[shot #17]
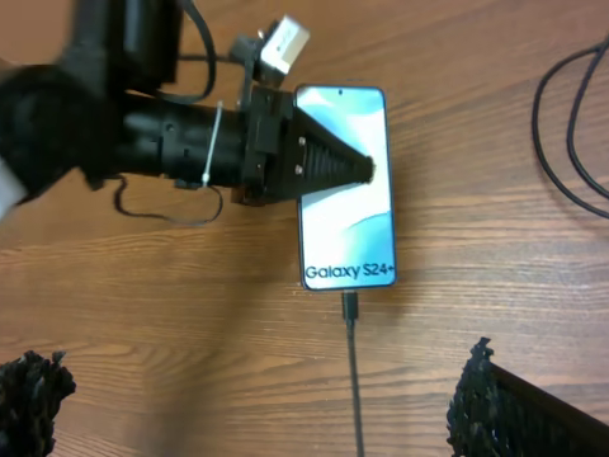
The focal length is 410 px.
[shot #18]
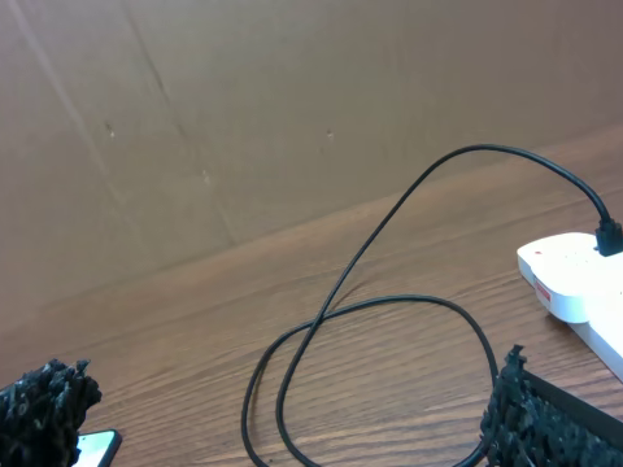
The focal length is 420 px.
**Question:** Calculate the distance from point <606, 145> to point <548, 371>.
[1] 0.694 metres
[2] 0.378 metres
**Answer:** 2

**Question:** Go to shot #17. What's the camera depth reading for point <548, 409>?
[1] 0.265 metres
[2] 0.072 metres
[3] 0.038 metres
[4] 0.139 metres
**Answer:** 2

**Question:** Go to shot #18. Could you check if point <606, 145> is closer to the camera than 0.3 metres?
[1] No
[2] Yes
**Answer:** 1

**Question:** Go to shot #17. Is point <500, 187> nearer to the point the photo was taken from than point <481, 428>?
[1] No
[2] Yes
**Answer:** 1

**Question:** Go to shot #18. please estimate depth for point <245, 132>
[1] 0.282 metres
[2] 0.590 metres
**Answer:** 2

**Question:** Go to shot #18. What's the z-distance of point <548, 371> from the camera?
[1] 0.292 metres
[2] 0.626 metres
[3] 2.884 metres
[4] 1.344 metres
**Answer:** 1

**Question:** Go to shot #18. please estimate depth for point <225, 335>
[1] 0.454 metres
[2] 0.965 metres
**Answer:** 1

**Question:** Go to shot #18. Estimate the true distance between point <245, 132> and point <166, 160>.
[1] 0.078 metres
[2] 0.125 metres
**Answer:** 2

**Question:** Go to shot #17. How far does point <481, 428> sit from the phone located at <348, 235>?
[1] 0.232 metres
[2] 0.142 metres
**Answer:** 1

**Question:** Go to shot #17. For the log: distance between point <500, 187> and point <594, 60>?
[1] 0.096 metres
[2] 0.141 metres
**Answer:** 2

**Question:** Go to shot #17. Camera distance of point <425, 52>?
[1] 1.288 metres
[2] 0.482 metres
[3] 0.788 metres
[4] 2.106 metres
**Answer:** 2

